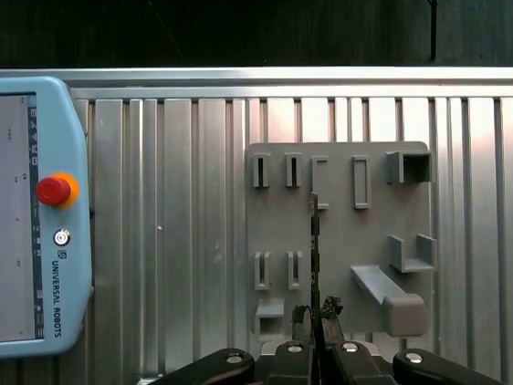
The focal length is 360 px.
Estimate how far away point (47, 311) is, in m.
0.374
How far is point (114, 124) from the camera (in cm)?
41.5
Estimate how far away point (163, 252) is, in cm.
41.2
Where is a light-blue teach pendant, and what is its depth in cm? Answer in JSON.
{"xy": [27, 175], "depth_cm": 38.0}
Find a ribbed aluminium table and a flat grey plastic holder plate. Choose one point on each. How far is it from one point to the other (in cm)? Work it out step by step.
Ribbed aluminium table: at (183, 221), depth ≈ 41.3 cm
Flat grey plastic holder plate: at (347, 238), depth ≈ 41.1 cm
Offset across the image ≈ 18.8 cm
Depth offset = 41.3 - 41.1 = 0.2 cm
Distance = √(offset across the image² + depth offset²) = √(18.8² + 0.2²) = 18.8 cm
